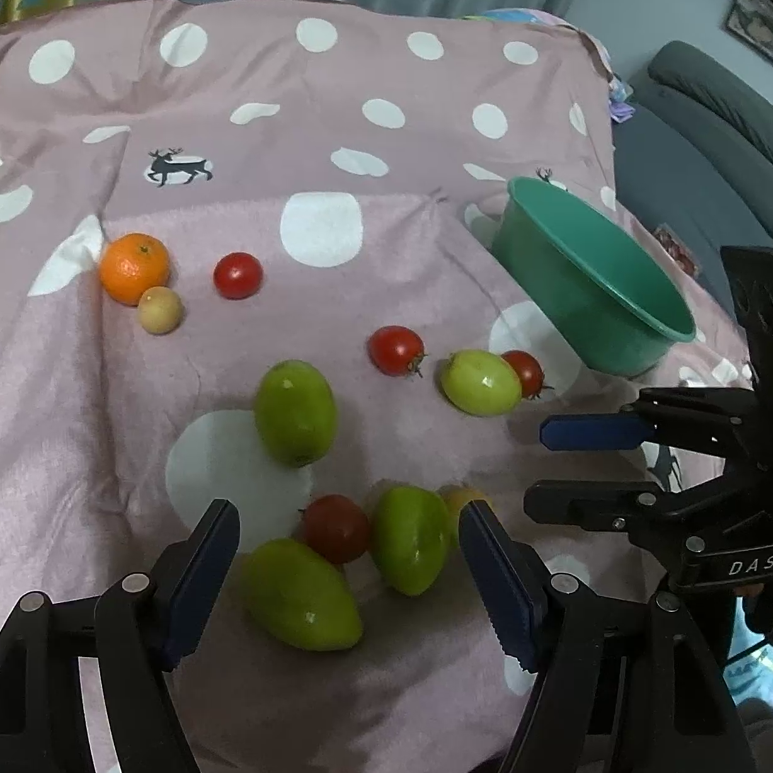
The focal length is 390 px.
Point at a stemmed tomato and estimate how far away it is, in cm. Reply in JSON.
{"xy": [396, 349], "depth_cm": 20.7}
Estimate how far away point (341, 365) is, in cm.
21.8
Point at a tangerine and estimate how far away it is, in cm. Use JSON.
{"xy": [133, 267], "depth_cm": 18.4}
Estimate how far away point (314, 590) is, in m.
0.12
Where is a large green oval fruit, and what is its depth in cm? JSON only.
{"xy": [295, 412], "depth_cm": 15.8}
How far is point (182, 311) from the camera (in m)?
0.20
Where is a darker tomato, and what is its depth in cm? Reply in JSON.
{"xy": [336, 528], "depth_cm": 14.3}
